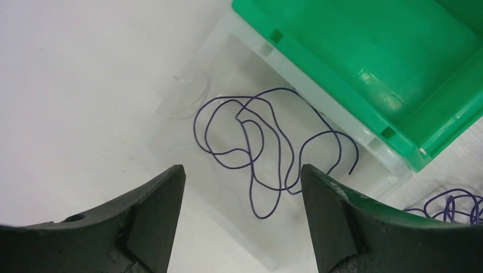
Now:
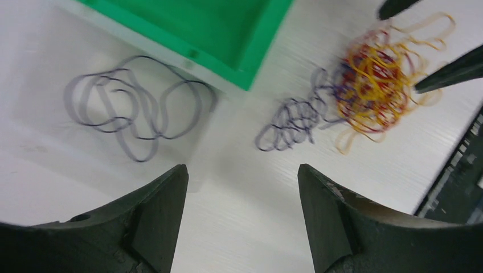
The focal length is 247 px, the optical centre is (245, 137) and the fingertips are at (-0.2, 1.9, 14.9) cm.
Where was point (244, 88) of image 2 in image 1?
[416, 170]
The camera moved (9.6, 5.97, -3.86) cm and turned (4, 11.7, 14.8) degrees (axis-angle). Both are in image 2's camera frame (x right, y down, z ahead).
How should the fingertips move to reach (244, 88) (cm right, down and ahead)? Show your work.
In image 1: (416, 170)
Lens distortion: small
Without the rotation = (416, 170) rotated by (-4, -11.7, -14.8) degrees = (355, 149)
Shift in x = 355 − 244 = 111 px
Pixels from centre = 355 − 245 = 110 px
Depth = (focal length × move right − pixels from centre × move ahead) / shift = (247 × 9.6 − 110 × (-3.86)) / 111 = (2371.2 − (-424.6)) / 111 = 2795.8 / 111 = 25.2 cm
Right of the camera = (x − centre x) × depth / focal length = (244 − 245) × 25.2 / 247 = -0.1 cm
Down from the camera = (y − centre y) × depth / focal length = (88 − 137) × 25.2 / 247 = -5.0 cm
Offset = (right, down, depth) − fingertips = (-0.1, -5.0, 25.2) − (-0.2, 1.9, 14.9) = (0.1, -6.9, 10.3) cm
Would the fingertips close on that exact spot? no
